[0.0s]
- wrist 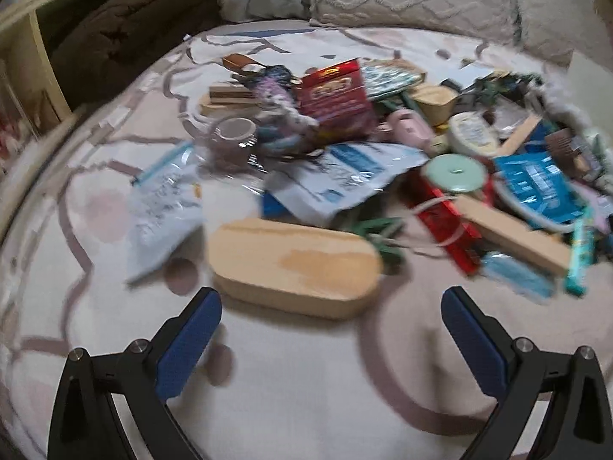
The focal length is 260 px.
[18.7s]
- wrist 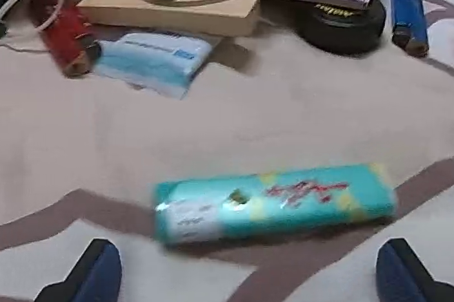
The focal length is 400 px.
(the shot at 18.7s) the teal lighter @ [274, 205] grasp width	20 millimeters
